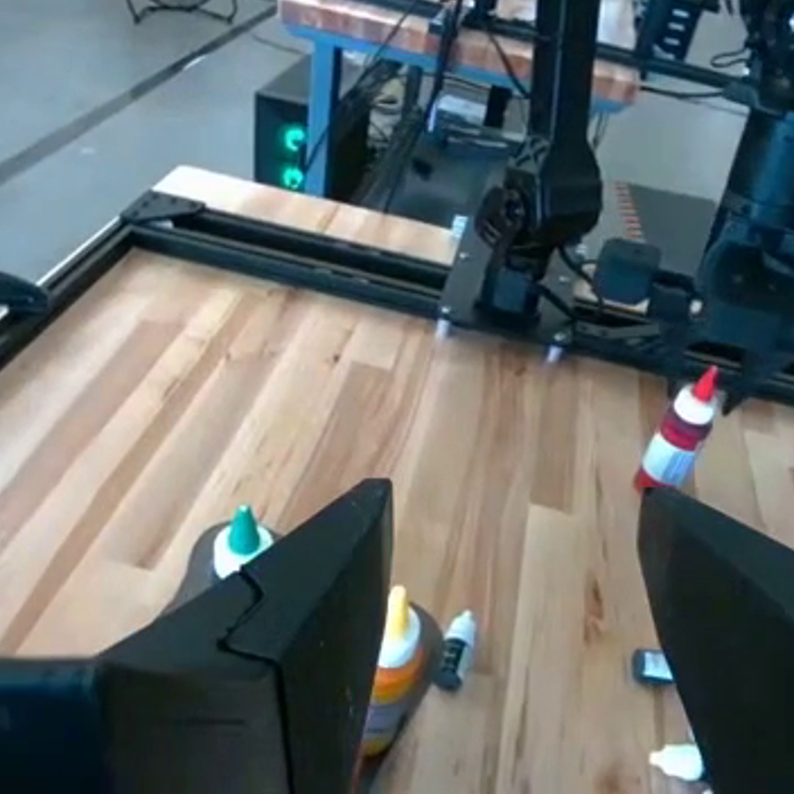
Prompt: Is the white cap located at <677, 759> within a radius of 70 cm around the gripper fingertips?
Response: Yes

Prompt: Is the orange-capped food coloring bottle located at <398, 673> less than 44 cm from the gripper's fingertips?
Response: Yes

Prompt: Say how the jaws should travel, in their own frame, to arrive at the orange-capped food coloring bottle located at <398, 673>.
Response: 4.2 cm to the left; 18.4 cm down; 18.0 cm forward

